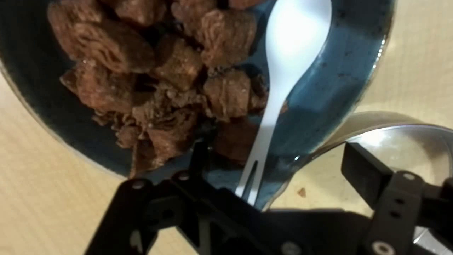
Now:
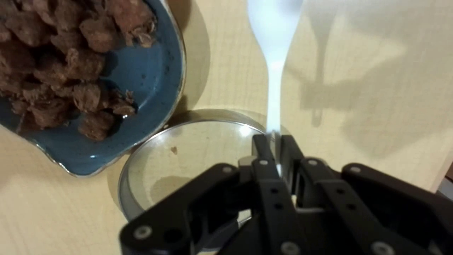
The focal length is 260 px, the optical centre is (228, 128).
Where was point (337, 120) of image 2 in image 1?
out of view
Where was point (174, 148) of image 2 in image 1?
[301, 191]
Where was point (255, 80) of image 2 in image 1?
[414, 68]
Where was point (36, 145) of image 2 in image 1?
hidden
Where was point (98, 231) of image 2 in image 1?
out of view
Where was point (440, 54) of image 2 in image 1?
out of view
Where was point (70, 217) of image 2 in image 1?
out of view
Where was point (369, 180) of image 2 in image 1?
on the gripper
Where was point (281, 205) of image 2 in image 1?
on the gripper
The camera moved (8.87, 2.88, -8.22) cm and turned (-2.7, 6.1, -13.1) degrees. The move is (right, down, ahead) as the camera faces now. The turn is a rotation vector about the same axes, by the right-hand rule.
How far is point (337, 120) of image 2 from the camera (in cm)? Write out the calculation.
In image 1: out of view, so can't triangulate
Depth ≈ 31.4 cm
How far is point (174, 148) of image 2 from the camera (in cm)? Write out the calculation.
In image 1: (301, 191)
Lens distortion: small
Without the rotation = (301, 191) rotated by (2.7, -6.1, 13.1) degrees = (257, 188)
Disparity in x = 257 - 174 = 83 px
Pixels from centre = 257 - 228 = 29 px
Depth = (focal length · move right - pixels from centre · move ahead) / disparity = (260 · 8.87 - 29 · (-8.22)) / 83 = (2306.2 - (-238.38)) / 83 = 2544.58 / 83 = 30.7 cm
